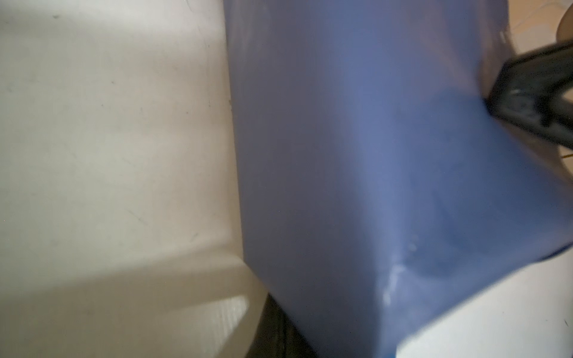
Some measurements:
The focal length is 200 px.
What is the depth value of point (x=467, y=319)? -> About 6.3 inches
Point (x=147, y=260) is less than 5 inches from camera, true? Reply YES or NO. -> YES
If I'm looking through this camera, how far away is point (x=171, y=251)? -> About 3.3 inches
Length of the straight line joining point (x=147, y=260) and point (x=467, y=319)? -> About 9.1 inches
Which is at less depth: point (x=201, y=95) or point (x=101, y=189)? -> Point (x=101, y=189)
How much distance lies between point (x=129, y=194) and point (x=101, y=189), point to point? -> About 0.4 inches
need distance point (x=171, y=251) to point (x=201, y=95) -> About 2.8 inches
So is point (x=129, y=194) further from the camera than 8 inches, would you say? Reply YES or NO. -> NO
